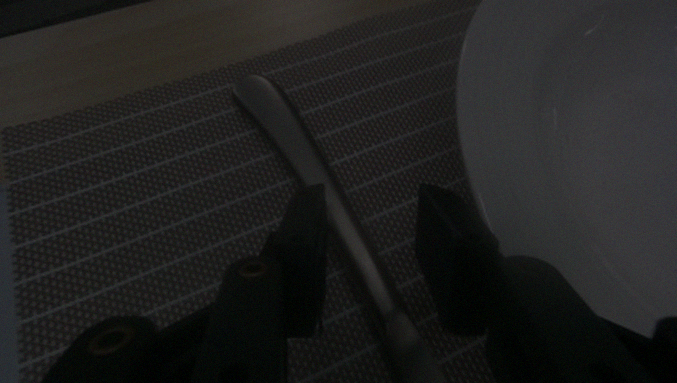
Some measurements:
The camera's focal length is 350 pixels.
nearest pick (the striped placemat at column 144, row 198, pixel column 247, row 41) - the striped placemat at column 144, row 198
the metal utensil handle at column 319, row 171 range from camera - 12.5 cm
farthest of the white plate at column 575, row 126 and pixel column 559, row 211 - the white plate at column 575, row 126
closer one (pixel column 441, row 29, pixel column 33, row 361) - pixel column 33, row 361
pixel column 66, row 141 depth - 12.9 cm
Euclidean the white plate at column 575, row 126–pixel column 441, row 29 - 7.1 cm
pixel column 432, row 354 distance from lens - 10.5 cm
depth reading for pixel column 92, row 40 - 17.0 cm
